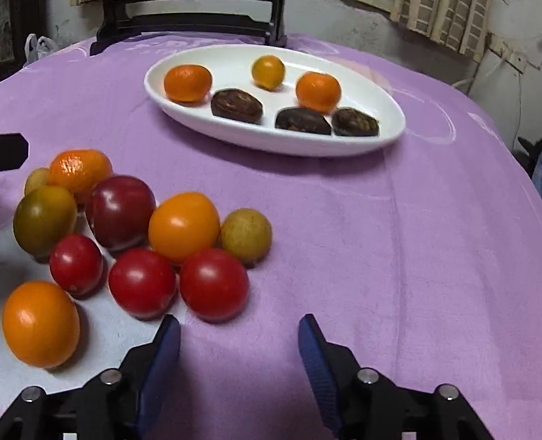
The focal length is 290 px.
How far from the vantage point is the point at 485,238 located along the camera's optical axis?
186mm

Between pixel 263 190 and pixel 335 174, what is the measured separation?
0.061 meters

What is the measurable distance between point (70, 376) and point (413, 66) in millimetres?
1204

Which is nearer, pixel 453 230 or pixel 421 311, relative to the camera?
pixel 421 311

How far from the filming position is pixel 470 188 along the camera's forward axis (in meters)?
0.230

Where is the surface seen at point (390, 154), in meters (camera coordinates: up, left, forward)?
(0.061, -0.109, 0.242)

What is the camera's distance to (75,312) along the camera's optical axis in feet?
0.312

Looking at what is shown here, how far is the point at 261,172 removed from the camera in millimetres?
198

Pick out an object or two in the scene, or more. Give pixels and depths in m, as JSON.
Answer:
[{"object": "matt woven purple tablecloth", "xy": [407, 243], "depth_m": 0.172}, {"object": "glossy white ceramic-looking plate", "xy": [389, 99], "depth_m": 0.276}]

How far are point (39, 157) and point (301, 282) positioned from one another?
0.764 ft

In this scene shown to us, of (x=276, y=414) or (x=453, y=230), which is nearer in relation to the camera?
(x=276, y=414)

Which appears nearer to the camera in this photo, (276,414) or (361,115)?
(276,414)

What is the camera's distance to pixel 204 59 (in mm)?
304

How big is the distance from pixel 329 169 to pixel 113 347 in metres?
0.184

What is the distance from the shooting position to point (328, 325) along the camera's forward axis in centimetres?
12.8

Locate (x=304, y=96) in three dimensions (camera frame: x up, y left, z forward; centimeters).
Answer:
(11.8, -3.4, 25.6)

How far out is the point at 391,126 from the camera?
238 millimetres

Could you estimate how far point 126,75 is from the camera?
301 millimetres
